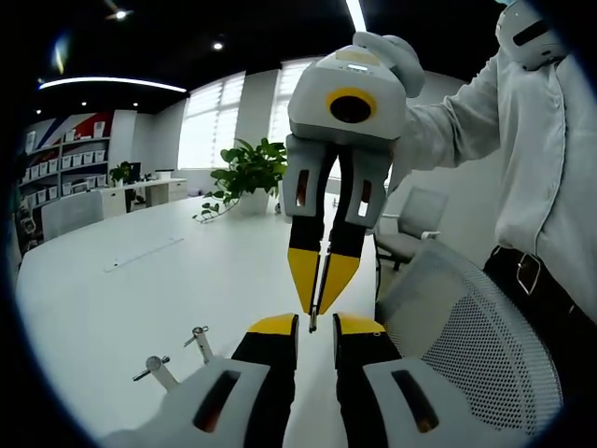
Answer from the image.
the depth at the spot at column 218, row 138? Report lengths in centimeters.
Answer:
288.8
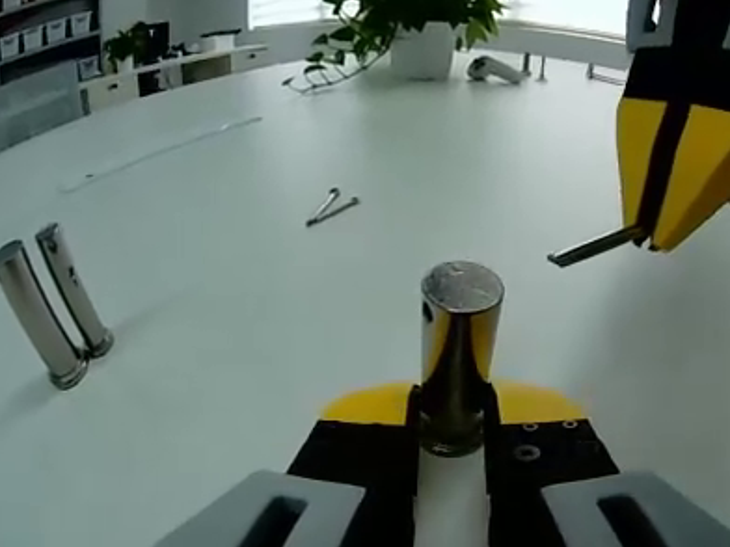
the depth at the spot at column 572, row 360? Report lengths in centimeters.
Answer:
14.4
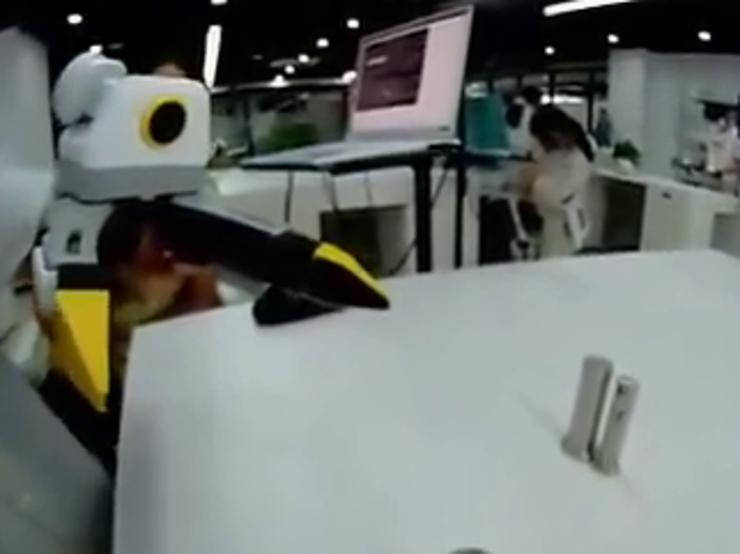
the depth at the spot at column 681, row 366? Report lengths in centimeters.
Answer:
39.2
